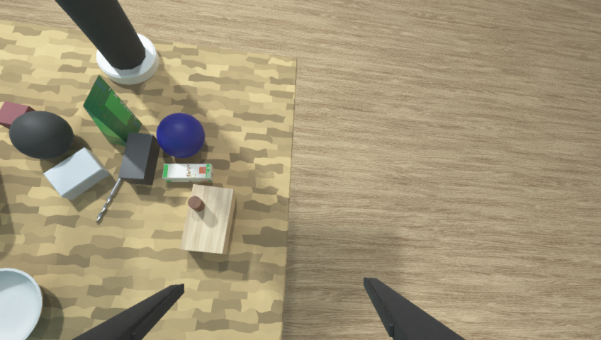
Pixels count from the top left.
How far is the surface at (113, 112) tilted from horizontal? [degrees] 90
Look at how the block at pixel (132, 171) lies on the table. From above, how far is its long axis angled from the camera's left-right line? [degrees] 88
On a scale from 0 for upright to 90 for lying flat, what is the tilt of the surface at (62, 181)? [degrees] 90
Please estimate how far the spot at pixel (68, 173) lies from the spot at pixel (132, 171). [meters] 0.088
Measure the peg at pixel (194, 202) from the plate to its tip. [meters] 0.027
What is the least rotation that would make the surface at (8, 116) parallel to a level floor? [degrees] 0
